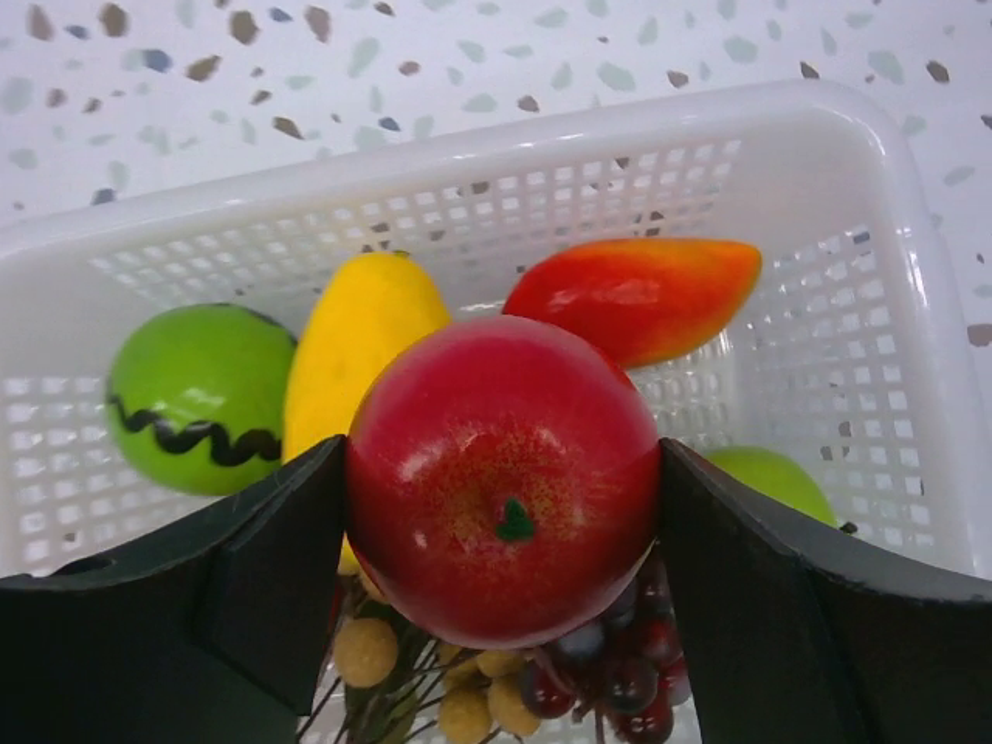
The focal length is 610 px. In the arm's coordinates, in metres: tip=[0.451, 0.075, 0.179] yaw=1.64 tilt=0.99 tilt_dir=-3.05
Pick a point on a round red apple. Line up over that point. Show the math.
Round red apple: pixel (504, 450)
Spot straight below the gripper: (502, 454)
Gap right in the image ≈ 0.002 m
Gap up in the image ≈ 0.001 m
Image right, in the arm's axes = (cos(yaw), sin(yaw)) = (cos(1.64), sin(1.64)) = (-0.069, 0.998)
Image up, in the arm's axes = (-sin(yaw), cos(yaw)) = (-0.998, -0.069)
Move = gap right · image right + gap up · image up = 0.002 · (-0.069, 0.998) + 0.001 · (-0.998, -0.069) = (-0.001, 0.002) m
Goal = tip + move = (0.451, 0.075) + (-0.001, 0.002) = (0.450, 0.077) m
Distance to move = √((-0.001)² + 0.002²) = 0.002 m
Lined up before the move (within 0.02 m)? 0.002 < 0.02, so yes
